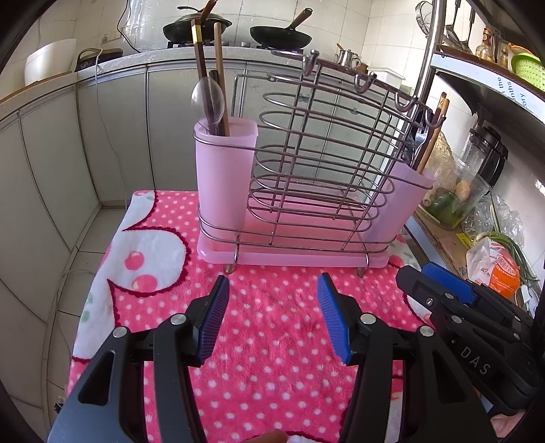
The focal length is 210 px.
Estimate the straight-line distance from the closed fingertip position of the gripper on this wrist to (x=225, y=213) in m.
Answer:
0.11

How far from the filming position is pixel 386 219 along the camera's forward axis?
23.7 centimetres

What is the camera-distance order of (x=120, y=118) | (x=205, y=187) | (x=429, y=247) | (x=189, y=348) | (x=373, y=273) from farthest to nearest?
(x=120, y=118) → (x=429, y=247) → (x=373, y=273) → (x=205, y=187) → (x=189, y=348)

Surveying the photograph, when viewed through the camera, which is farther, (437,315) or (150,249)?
(150,249)

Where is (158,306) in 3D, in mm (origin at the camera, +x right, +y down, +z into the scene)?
(-130, 92, 201)

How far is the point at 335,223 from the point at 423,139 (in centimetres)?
17.9

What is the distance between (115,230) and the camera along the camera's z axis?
0.82 meters

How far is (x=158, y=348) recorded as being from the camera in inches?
2.20

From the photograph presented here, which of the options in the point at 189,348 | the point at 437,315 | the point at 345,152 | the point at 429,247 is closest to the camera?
the point at 189,348

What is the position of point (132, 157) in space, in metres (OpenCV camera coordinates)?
(-0.630, -0.306, 0.751)

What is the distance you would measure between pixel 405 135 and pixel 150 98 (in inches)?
33.46

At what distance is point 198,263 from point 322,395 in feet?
0.70

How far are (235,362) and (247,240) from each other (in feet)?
0.47

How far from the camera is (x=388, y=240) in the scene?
260 millimetres

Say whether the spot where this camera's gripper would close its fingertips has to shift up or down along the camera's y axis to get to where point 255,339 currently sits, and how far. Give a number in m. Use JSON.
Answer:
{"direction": "down", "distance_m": 0.086}

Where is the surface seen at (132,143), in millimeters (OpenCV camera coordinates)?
(-608, -354, 711)

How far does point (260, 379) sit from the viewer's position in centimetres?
16.5

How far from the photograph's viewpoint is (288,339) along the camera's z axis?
0.20 metres

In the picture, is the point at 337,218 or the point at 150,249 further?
the point at 337,218

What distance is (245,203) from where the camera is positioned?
22.0 cm

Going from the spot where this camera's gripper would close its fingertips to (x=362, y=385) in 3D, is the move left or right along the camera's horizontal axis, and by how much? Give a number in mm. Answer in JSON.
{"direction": "right", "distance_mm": 27}

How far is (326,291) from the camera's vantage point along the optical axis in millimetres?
104

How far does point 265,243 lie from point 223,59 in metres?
0.72

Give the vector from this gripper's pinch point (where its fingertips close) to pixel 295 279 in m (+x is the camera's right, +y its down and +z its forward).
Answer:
(0.030, 0.036, 0.136)

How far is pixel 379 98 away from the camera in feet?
2.43

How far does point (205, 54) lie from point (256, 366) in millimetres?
865

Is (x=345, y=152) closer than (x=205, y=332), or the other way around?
(x=205, y=332)
